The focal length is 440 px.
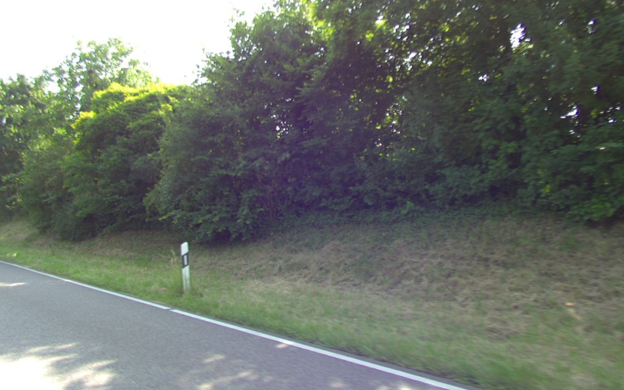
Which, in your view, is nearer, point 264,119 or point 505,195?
point 505,195

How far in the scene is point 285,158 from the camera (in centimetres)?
1284

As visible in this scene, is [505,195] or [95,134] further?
[95,134]

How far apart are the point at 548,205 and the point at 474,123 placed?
2353 mm

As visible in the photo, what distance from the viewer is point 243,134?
13721 mm

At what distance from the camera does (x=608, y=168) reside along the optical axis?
8002 millimetres

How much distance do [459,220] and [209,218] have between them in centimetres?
706

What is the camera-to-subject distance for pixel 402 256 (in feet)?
32.4

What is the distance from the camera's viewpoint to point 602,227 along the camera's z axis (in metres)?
8.23

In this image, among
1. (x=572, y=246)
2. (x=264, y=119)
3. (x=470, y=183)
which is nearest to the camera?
(x=572, y=246)

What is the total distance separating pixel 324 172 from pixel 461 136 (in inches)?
198

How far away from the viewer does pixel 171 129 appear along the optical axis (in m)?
14.1

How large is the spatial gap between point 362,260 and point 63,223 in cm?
1774

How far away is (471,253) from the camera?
29.4ft

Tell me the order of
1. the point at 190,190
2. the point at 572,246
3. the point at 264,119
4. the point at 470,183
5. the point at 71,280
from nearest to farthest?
the point at 572,246 < the point at 470,183 < the point at 71,280 < the point at 190,190 < the point at 264,119

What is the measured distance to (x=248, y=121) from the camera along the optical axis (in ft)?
44.6

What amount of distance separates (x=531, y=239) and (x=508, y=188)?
5.24 ft

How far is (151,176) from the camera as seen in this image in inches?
736

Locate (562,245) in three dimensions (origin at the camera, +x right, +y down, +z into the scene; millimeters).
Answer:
(4581, 890, 8186)

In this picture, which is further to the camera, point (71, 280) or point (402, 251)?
point (71, 280)

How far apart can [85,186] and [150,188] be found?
2620 millimetres

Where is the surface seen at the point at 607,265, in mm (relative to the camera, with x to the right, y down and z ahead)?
(4828, 1122, 7312)

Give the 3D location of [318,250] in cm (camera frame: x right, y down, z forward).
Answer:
(16, 141, 1154)
